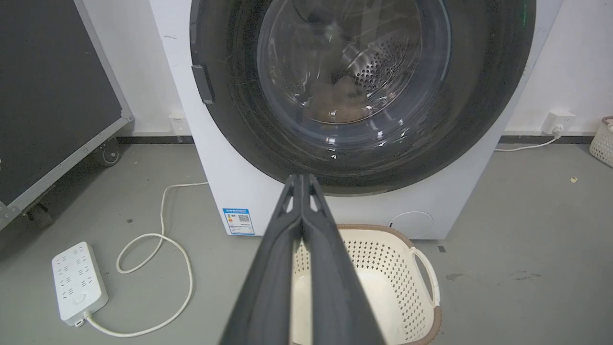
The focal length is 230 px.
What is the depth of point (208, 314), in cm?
53.4
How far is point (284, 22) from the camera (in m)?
0.36
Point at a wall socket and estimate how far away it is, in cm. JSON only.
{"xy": [558, 118], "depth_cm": 93.7}
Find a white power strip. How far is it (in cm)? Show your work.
Pixel: (79, 286)
Edge pixels: (56, 292), (100, 277)
Size in pixels = sqrt((100 - 56)**2 + (292 - 277)**2) = 46 px
True size ~ 11.3 cm
Distance from the camera = focal length * true size / size in pixels = 230 * 11.3 / 46 = 56.5 cm
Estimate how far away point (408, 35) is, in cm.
36.5
